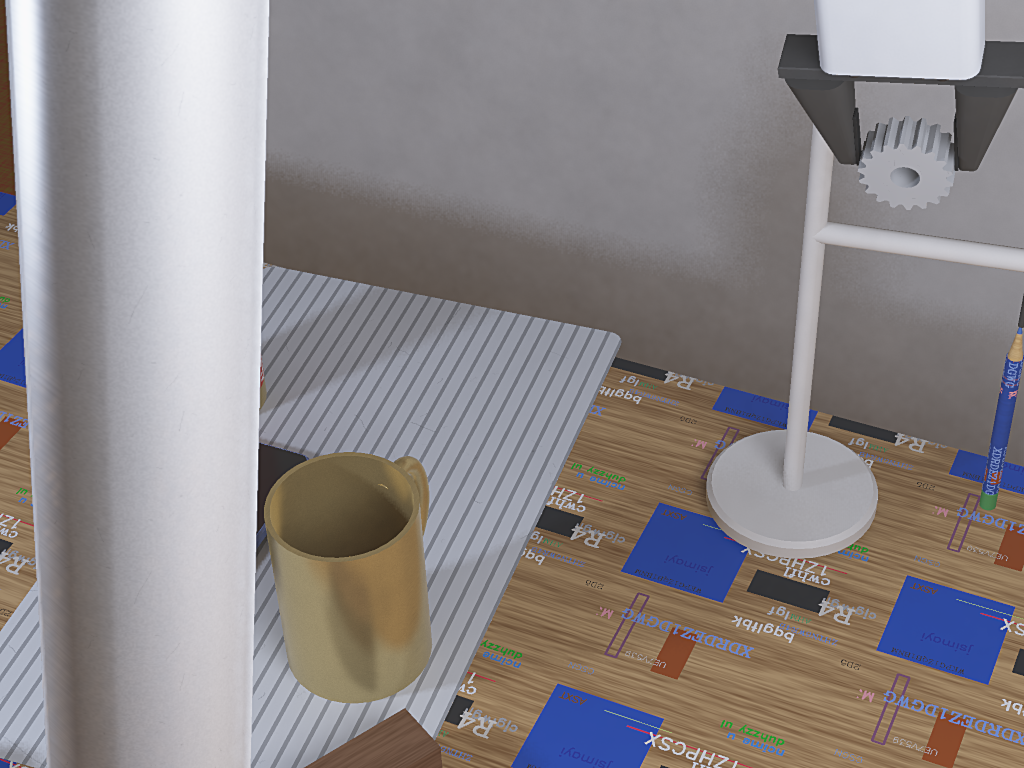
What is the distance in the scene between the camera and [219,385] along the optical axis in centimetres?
45.3

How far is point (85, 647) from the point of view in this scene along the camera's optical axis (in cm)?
48.8

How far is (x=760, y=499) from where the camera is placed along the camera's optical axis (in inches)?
44.59

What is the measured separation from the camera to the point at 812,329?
1.056 meters

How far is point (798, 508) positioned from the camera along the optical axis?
1126 mm

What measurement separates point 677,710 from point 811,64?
412mm

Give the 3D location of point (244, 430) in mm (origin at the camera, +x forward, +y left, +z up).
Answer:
(470, 66, -11)

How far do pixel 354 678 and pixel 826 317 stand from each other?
0.676 meters

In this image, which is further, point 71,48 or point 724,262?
point 724,262

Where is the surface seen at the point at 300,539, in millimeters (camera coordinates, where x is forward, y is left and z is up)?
(1052, 116, -86)

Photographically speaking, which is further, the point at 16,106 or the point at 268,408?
the point at 268,408

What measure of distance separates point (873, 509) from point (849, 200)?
42.5cm

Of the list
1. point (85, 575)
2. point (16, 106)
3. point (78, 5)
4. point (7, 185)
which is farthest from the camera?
point (7, 185)

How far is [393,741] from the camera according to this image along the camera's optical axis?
38.90 inches

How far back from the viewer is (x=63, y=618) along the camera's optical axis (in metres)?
0.488

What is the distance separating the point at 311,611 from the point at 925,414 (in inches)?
29.44

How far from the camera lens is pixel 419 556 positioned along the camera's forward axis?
1.011 metres

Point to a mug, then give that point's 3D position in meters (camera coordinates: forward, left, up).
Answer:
(357, 600), at (0.990, 0.080, -0.112)
